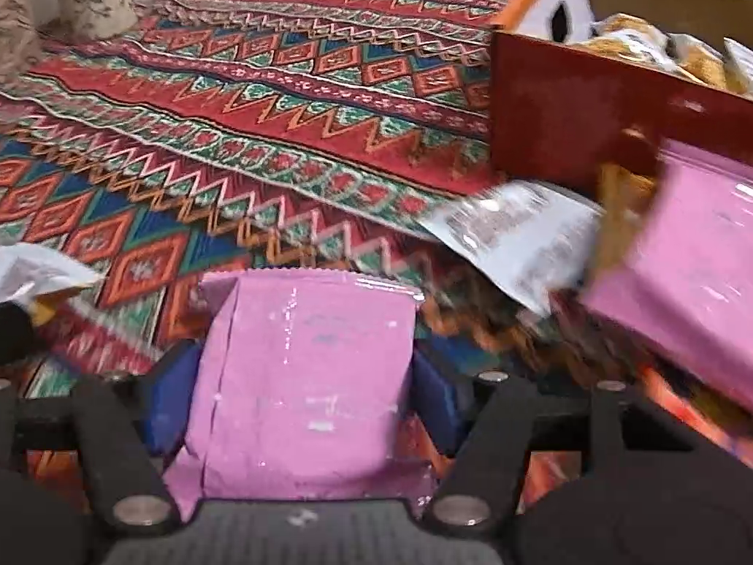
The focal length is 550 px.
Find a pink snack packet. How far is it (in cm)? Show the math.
Position in the image: (304, 376)
Edge pixels: (192, 395), (409, 381)
Size in the image = √((409 - 192)² + (395 - 381)²) = 217 px
Actual size ≈ 4.9 cm
Depth = focal length · actual size / size in the image = 550 · 4.9 / 217 = 12.4 cm
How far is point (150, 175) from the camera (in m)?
0.276
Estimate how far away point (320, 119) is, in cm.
29.7
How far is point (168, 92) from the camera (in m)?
0.349
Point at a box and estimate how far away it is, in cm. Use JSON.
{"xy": [596, 105], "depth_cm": 19.1}
